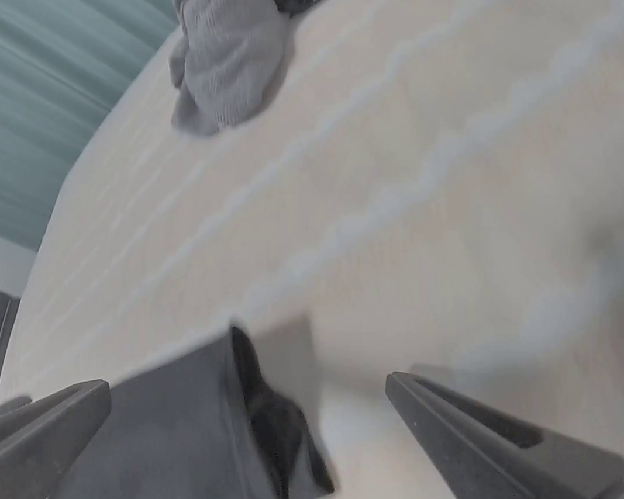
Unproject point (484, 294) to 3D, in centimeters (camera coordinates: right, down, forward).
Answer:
(6.0, 1.6, 10.2)

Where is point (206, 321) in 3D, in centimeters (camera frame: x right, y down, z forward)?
(-6.3, 4.5, 17.6)

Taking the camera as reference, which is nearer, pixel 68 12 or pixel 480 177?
pixel 480 177

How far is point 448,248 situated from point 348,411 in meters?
0.072

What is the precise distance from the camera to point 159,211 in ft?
0.900

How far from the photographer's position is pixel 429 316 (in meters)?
0.110

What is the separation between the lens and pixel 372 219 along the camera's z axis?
0.456ft

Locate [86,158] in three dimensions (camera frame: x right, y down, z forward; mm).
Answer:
(-843, -349, 910)

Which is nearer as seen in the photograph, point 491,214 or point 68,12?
point 491,214

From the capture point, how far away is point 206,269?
196mm

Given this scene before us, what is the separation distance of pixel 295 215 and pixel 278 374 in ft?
0.272

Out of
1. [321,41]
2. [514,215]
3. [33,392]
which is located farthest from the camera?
[33,392]

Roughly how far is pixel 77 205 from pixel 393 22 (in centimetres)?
79.4

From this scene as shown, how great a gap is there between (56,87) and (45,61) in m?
0.149

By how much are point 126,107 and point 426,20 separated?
900mm

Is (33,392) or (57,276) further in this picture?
(57,276)

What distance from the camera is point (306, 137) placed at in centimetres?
18.7

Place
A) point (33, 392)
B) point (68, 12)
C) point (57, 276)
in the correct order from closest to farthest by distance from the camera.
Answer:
1. point (33, 392)
2. point (57, 276)
3. point (68, 12)

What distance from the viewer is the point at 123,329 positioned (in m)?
0.233

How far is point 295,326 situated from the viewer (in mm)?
141

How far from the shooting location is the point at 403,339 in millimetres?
113

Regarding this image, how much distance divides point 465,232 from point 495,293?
25 millimetres

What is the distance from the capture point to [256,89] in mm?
215
